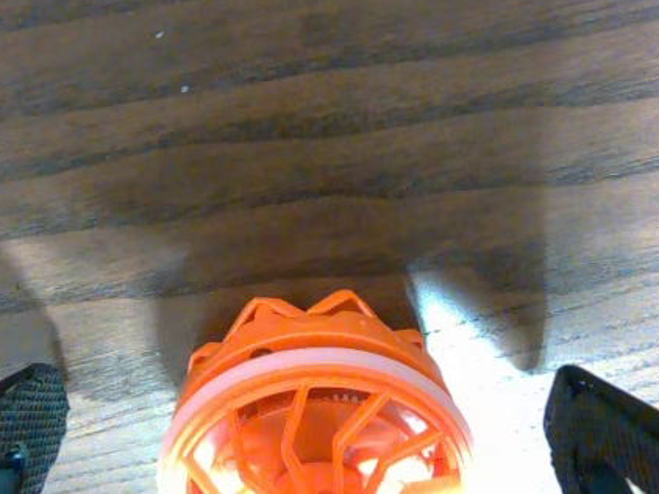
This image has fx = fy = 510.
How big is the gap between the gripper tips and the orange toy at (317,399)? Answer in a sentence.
The orange toy at (317,399) sits 2.2 centimetres from the gripper's fingertips.
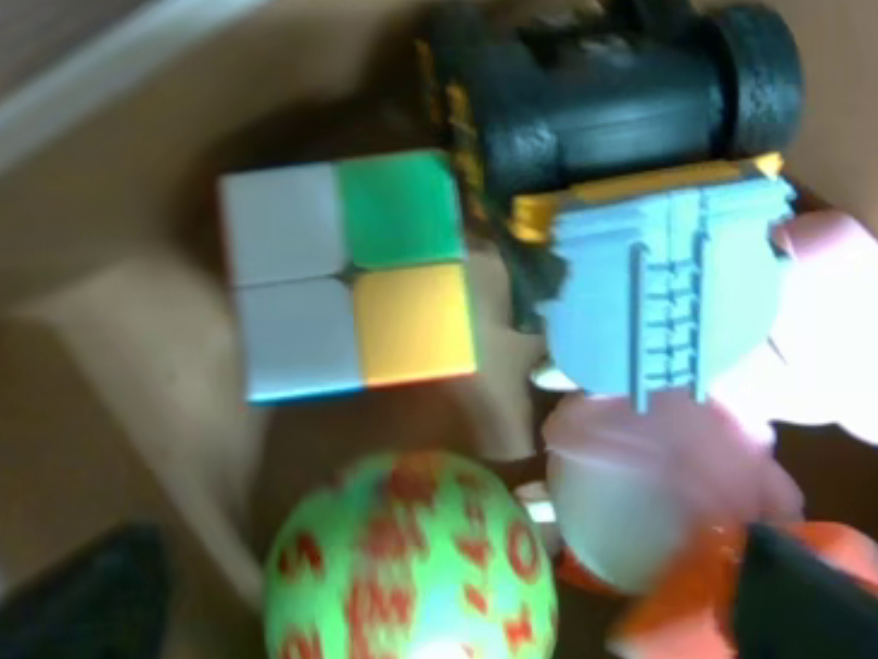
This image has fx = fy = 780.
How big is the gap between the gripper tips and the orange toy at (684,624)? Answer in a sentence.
The orange toy at (684,624) sits 8.4 centimetres from the gripper's fingertips.
